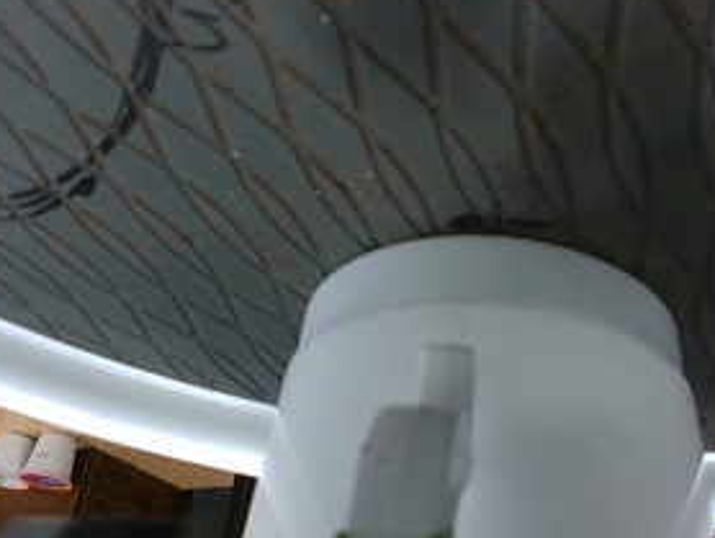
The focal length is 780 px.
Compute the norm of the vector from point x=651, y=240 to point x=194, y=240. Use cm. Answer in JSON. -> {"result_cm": 6.9}
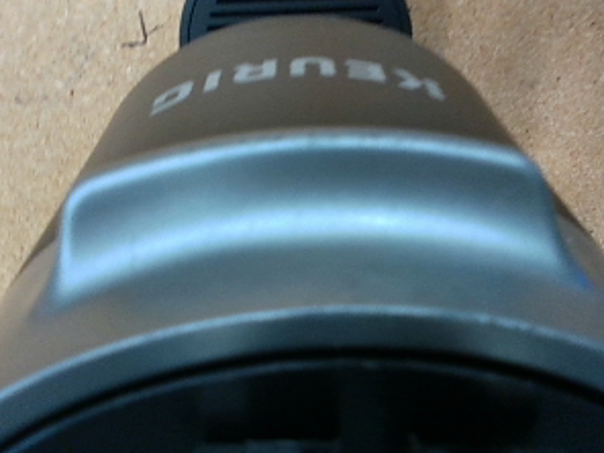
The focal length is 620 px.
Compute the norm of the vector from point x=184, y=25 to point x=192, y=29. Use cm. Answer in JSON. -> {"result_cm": 0.4}
